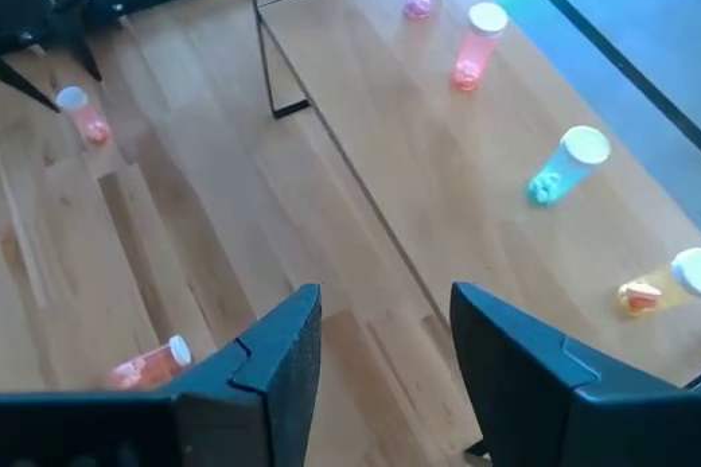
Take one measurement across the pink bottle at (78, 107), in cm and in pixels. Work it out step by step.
True span ≈ 6.9 cm
Opposite edges: (63, 88), (106, 142)
Apparent span = √((106 − 63)² + (142 − 88)²) = 69 px
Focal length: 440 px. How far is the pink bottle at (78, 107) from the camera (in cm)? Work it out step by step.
Depth = focal length × true span / apparent span = 440 × 6.9 / 69 = 44.0 cm
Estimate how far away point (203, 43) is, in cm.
54.6
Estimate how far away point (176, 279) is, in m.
0.423
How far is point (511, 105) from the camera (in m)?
0.347
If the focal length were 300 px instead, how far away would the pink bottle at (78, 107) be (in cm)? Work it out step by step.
Depth = focal length × true span / apparent span = 300 × 6.9 / 69 = 30.0 cm
